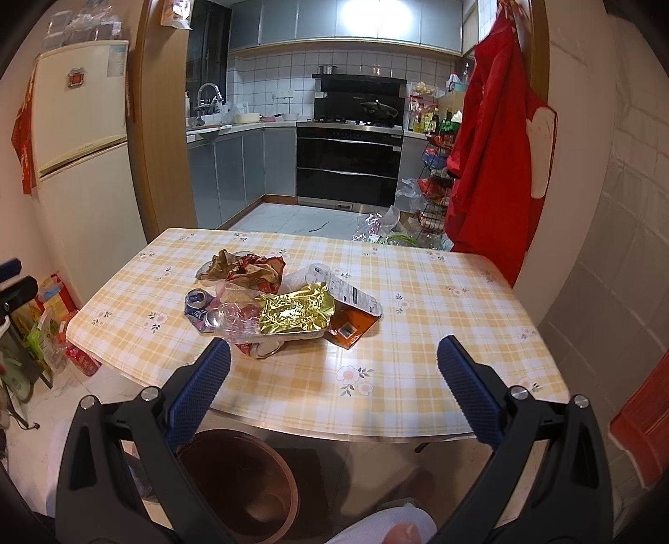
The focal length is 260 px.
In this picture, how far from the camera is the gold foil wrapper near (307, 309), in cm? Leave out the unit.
42.4
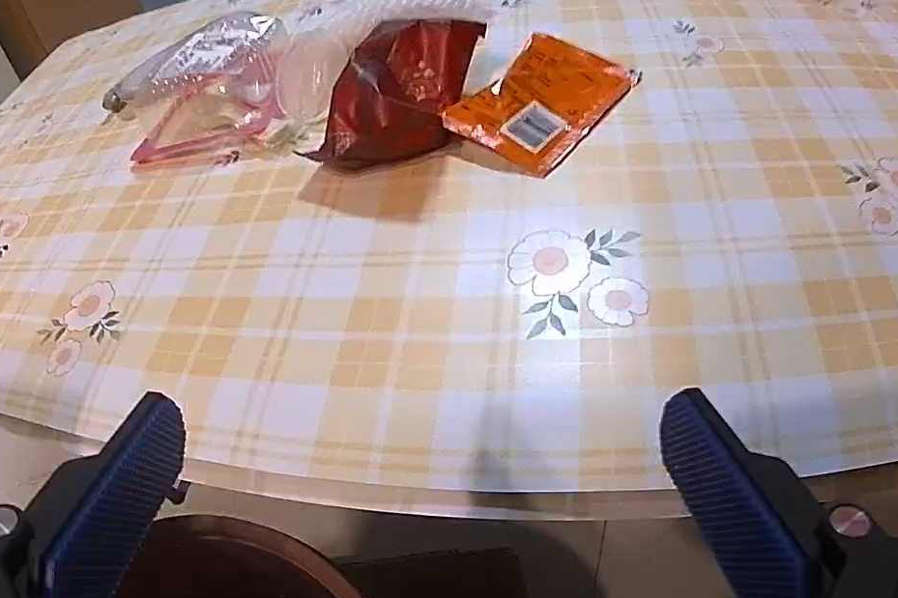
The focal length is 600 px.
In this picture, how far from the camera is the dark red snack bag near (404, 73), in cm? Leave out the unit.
35.1
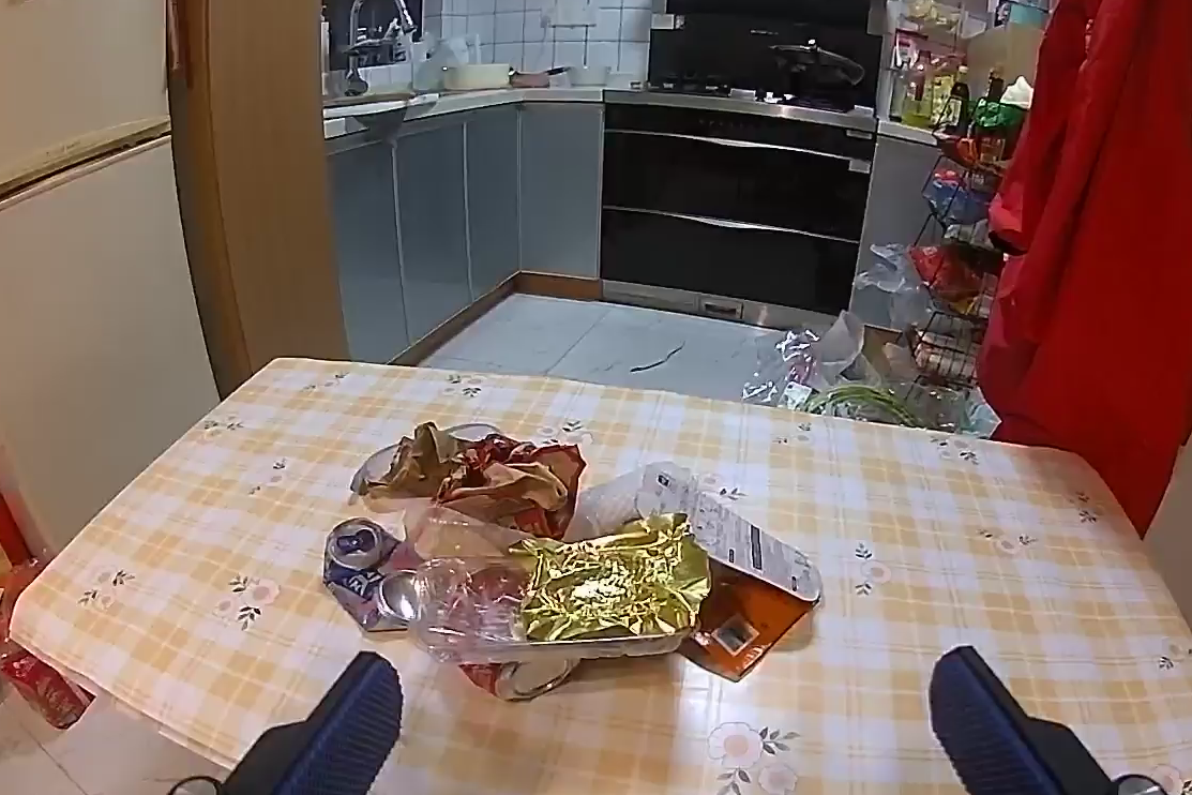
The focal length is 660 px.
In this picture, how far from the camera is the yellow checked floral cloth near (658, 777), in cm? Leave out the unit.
40.7
